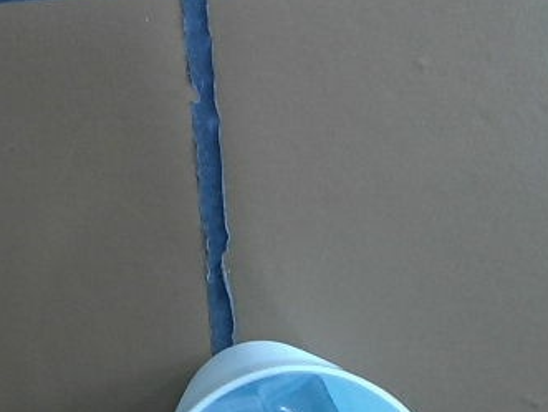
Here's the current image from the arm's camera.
Operator: Please tell me the depth of the point at (540, 197) as seen from the camera. Use a full sentence.
Robot: The photo places the point at (540, 197) at a depth of 285 mm.
Operator: If I drew a straight line from the point at (540, 197) to the point at (348, 126), how long would it be? Use a full sentence.
Robot: The point at (348, 126) lies at a distance from the point at (540, 197) of about 73 mm.
Operator: How far does the point at (328, 78) lie from the point of view of this shot? Use a full sentence.
Robot: The camera is separated from the point at (328, 78) by 275 mm.
Operator: What's the distance between the point at (62, 328) and the point at (451, 280)? Use a full sentence.
Robot: The point at (62, 328) and the point at (451, 280) are 138 mm apart.
Operator: I'm wondering how far the point at (267, 151) is from the point at (328, 78). Use a full sentence.
Robot: Taking depth into account, the point at (328, 78) and the point at (267, 151) are 34 mm apart.
Operator: How far back from the lens is the point at (451, 280)? Use a full sentence.
Robot: The camera sees the point at (451, 280) at a depth of 283 mm.
Operator: How far is the point at (244, 328) from me, looking through this camera? Use a full sentence.
Robot: The photo places the point at (244, 328) at a depth of 275 mm.
Operator: What's the camera's distance to the point at (267, 151)? Use a full sentence.
Robot: The camera's distance to the point at (267, 151) comes out to 273 mm.
